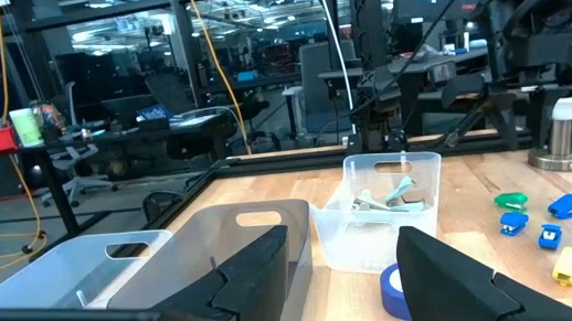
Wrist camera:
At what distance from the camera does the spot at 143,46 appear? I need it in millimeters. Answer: 3756 millimeters.
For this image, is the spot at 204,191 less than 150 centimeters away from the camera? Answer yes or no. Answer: Yes.
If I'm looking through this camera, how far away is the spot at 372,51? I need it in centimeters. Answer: 65.5 centimeters.
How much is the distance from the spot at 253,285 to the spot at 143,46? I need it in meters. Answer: 4.124 meters.
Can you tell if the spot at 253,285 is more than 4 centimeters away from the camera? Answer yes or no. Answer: Yes.
